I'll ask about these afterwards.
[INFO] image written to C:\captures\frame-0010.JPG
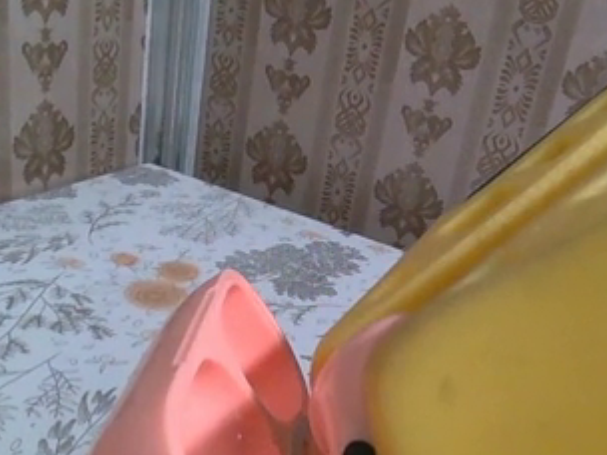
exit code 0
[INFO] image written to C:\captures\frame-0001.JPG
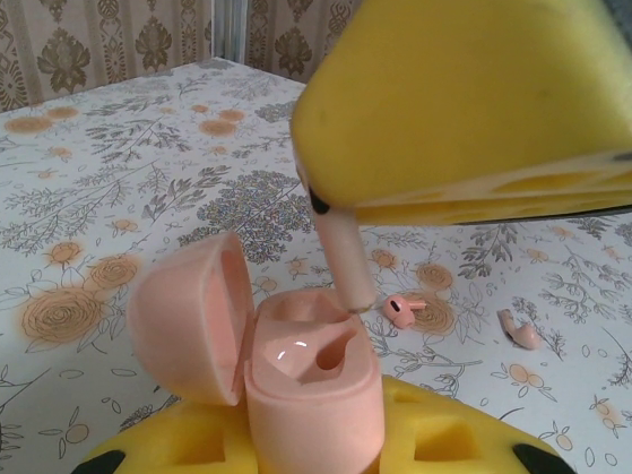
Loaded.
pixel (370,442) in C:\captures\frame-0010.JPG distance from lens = 60 millimeters
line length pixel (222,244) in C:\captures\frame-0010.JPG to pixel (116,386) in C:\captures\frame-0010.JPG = 215 millimeters
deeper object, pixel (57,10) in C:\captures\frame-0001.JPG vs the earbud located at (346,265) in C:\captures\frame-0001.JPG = pixel (57,10) in C:\captures\frame-0001.JPG
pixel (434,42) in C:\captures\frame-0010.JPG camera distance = 677 millimeters
